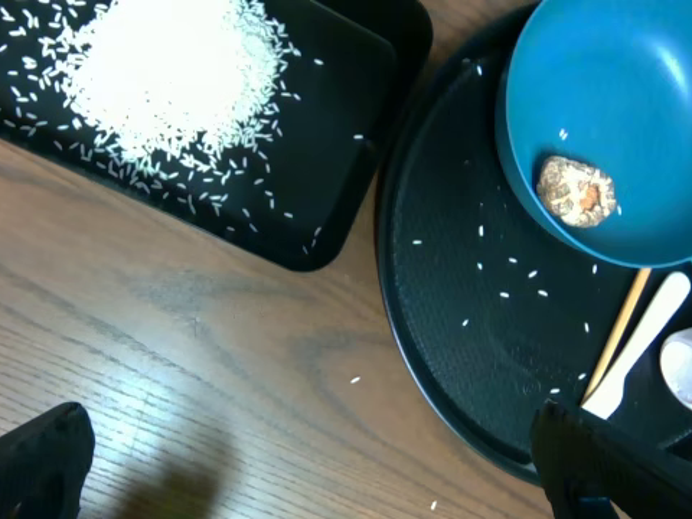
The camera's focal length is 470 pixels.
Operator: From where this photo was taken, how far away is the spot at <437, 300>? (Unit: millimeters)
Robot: 332
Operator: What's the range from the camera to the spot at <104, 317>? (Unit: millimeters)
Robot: 286
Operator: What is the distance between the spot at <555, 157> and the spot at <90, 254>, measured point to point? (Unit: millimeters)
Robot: 317
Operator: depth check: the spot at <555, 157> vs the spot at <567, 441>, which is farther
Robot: spot at <555, 157>
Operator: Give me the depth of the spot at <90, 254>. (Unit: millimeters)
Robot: 285
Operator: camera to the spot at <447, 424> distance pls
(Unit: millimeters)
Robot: 316
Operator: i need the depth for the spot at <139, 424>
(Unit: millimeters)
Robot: 291
